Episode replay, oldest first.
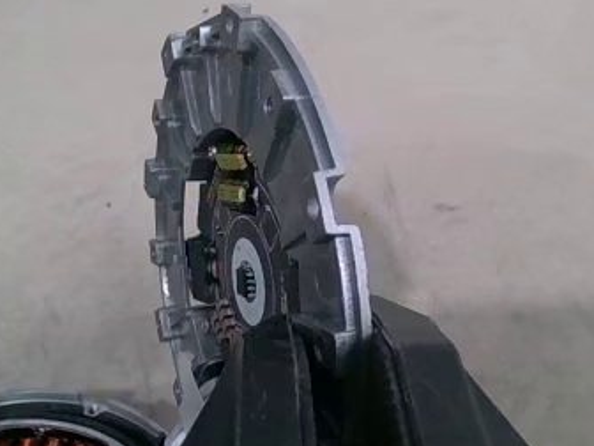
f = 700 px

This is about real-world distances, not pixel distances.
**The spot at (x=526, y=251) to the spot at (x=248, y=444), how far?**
The distance is about 0.130 m.

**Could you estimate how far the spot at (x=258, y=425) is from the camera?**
Around 0.068 m.

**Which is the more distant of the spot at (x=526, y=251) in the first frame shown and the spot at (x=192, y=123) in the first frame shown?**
Looks like the spot at (x=526, y=251) in the first frame shown.

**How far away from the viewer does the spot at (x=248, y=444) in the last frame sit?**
Its depth is about 0.065 m.

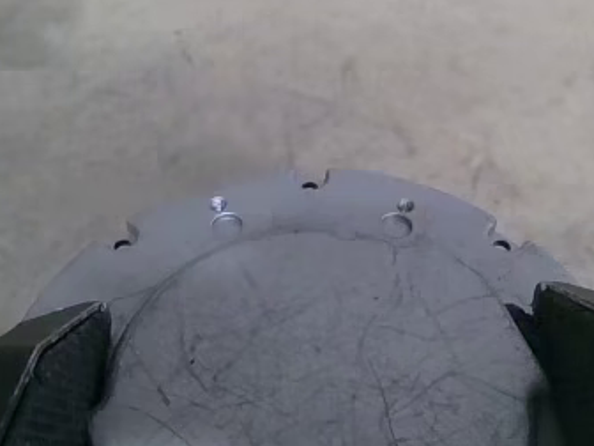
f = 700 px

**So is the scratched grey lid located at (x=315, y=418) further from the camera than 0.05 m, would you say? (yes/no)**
Yes.

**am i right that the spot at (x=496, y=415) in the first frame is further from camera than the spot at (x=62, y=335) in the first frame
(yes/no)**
No.

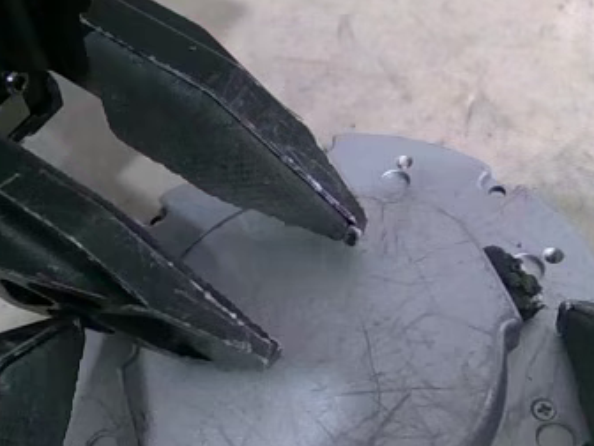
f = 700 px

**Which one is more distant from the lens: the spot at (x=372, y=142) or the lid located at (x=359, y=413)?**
Looks like the spot at (x=372, y=142).

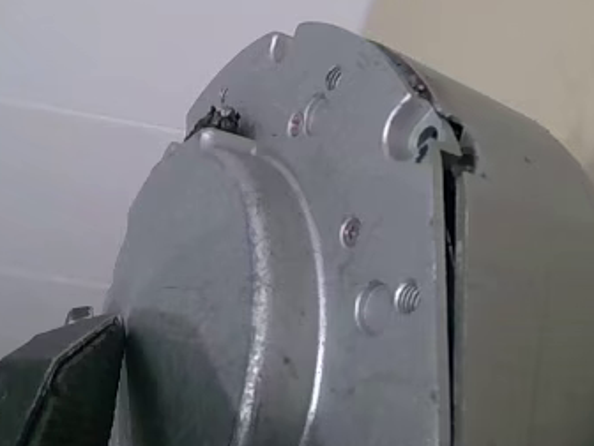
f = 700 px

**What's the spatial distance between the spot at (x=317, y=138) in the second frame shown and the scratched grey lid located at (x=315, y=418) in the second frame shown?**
It comes to 0.089 m.

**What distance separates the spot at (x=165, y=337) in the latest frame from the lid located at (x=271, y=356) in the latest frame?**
About 0.025 m.

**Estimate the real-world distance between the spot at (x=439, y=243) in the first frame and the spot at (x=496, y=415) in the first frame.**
About 0.120 m apart.

